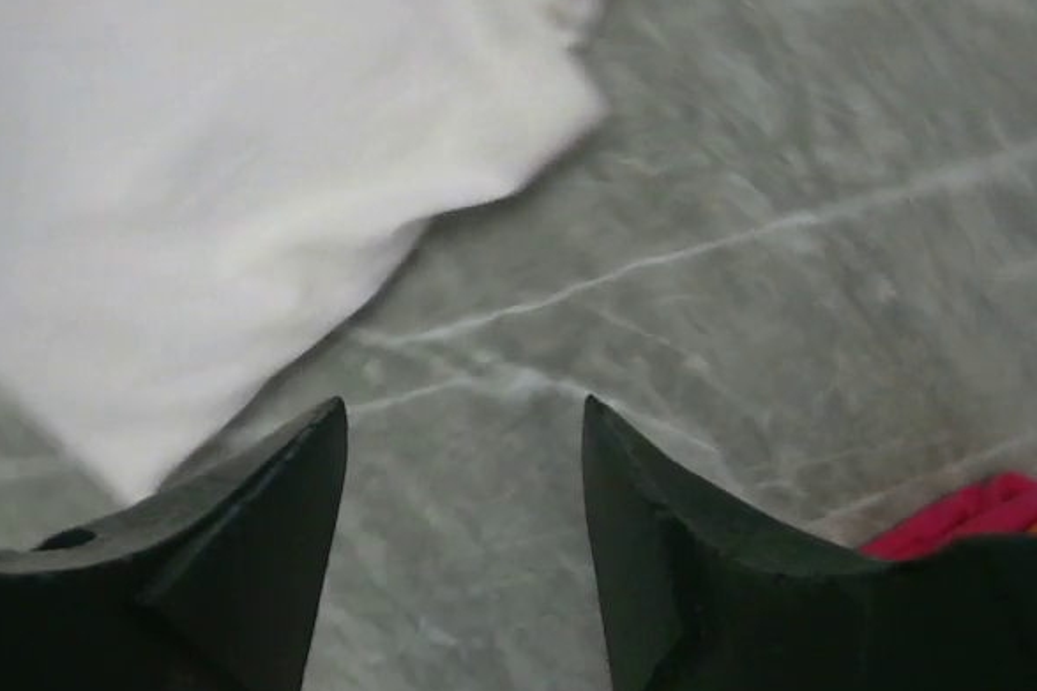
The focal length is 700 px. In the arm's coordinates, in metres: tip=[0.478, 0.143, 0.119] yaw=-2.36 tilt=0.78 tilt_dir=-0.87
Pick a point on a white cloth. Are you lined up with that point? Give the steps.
White cloth: pixel (191, 122)
Where the gripper would land, going straight down: (449, 353)
Error right in the image ≈ -0.087 m
Error up in the image ≈ 0.080 m
Image right, in the arm's axes = (cos(yaw), sin(yaw)) = (cos(-2.36), sin(-2.36)) = (-0.710, -0.704)
Image up, in the arm's axes = (-sin(yaw), cos(yaw)) = (0.704, -0.710)
Move = error right * image right + error up * image up = -0.087 * (-0.710, -0.704) + 0.080 * (0.704, -0.710) = (0.118, 0.004) m
New position = tip + move = (0.478, 0.143) + (0.118, 0.004) = (0.596, 0.147) m
Distance to move = sqrt(0.118^2 + 0.004^2) = 0.118 m
Lined up (within 0.02 m)? 0.118 >= 0.02, so no
